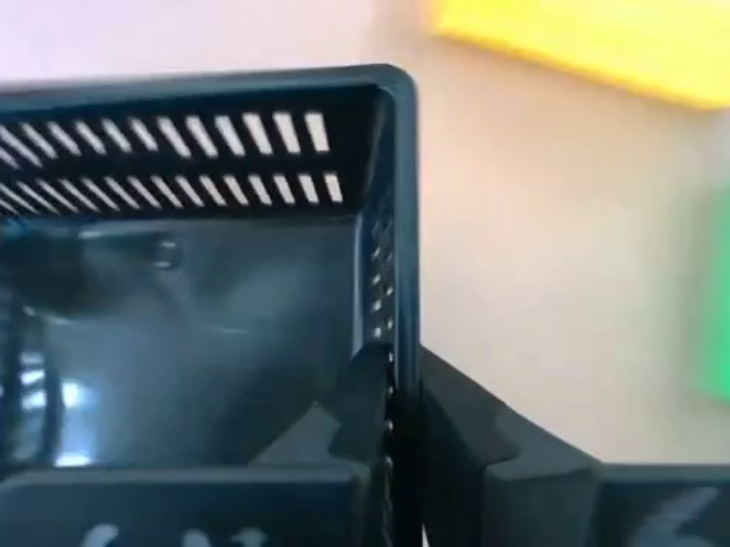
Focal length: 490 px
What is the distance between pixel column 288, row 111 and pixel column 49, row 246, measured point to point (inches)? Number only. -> 4.0
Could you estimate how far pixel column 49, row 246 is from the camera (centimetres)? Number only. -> 15.7
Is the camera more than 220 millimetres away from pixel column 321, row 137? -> no
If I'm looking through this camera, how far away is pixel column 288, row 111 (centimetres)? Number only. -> 11.0
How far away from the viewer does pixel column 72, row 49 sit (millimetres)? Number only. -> 170
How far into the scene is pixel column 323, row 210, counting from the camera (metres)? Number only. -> 0.152
